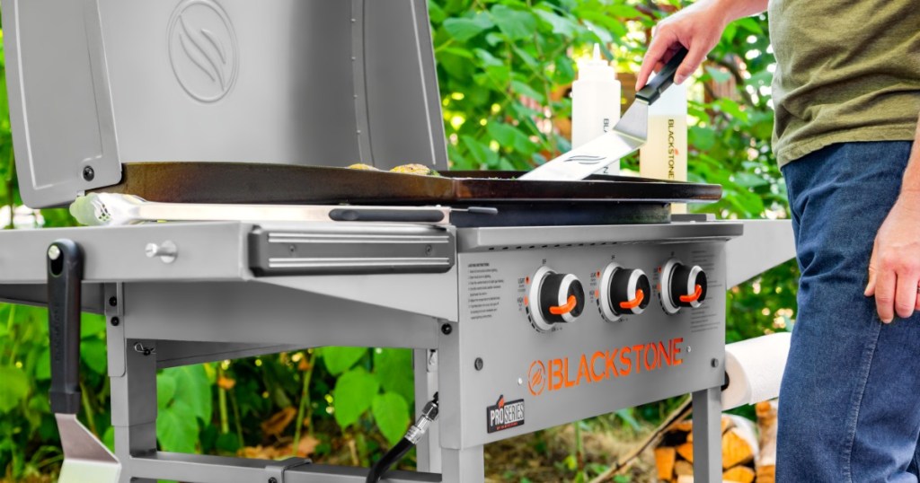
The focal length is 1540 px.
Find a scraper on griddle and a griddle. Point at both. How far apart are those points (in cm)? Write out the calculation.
Scraper on griddle: at (67, 370), depth ~ 169.6 cm
Griddle: at (419, 189), depth ~ 178.5 cm
Difference across the image ~ 43.4 cm
Depth difference = 178.5 - 169.6 = 8.9 cm
Distance = sqrt(difference across the image**2 + depth difference**2) = sqrt(43.4**2 + 8.9**2) = 44.3 cm
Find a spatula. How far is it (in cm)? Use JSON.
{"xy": [614, 137], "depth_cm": 215.8}
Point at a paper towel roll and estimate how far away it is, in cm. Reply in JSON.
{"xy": [755, 369], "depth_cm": 225.4}
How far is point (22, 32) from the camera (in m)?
2.00
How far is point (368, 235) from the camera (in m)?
1.66
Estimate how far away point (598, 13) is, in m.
3.20
